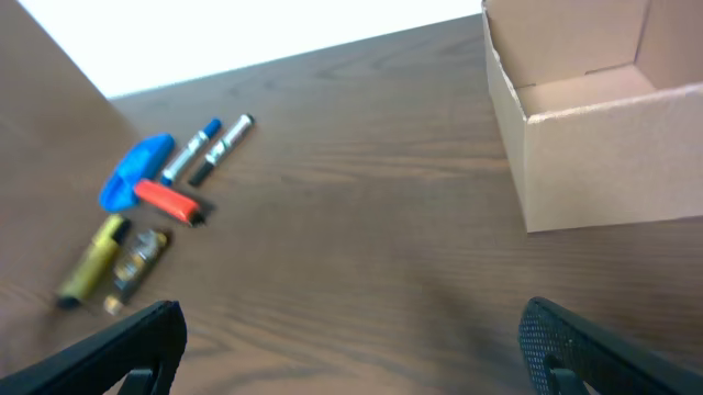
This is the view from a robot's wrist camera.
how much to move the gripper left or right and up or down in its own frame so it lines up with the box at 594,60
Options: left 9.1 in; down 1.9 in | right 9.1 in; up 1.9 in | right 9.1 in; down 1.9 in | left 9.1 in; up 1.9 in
right 9.1 in; up 1.9 in
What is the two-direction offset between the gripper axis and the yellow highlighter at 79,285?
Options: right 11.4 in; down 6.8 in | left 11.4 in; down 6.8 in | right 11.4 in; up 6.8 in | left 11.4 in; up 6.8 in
left 11.4 in; down 6.8 in
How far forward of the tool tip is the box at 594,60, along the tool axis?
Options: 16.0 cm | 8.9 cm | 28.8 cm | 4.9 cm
28.8 cm
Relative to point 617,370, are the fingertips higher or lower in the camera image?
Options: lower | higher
higher
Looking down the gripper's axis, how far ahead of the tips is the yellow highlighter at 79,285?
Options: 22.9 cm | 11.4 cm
22.9 cm
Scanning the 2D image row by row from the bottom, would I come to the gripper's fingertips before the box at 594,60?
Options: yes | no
yes
